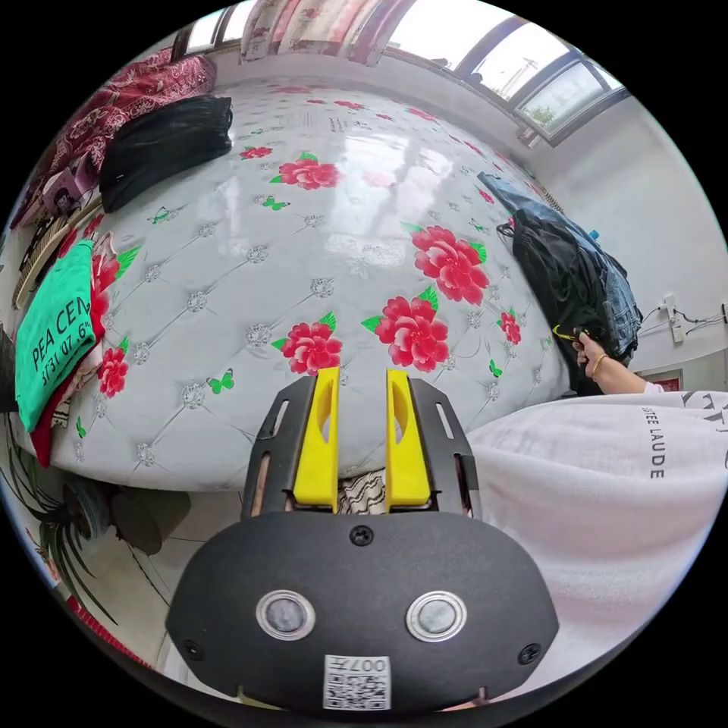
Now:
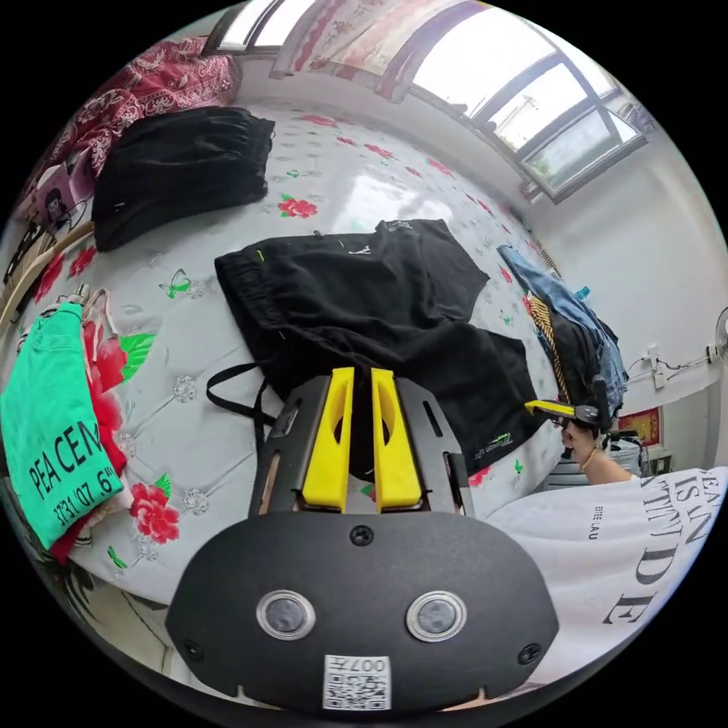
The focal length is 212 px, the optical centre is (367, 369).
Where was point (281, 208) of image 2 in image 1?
[243, 155]
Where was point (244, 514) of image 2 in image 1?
[173, 360]
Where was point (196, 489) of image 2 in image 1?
[145, 342]
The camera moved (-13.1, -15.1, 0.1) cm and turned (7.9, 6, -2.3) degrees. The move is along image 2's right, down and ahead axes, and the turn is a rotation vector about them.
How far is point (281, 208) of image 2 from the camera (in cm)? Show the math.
Same point in image 1: (243, 155)
Lens distortion: too large to triangulate
Estimated depth ≈ 30.5 cm
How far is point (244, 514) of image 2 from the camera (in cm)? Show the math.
Same point in image 1: (173, 360)
Lens distortion: too large to triangulate
Estimated depth ≈ 17.3 cm
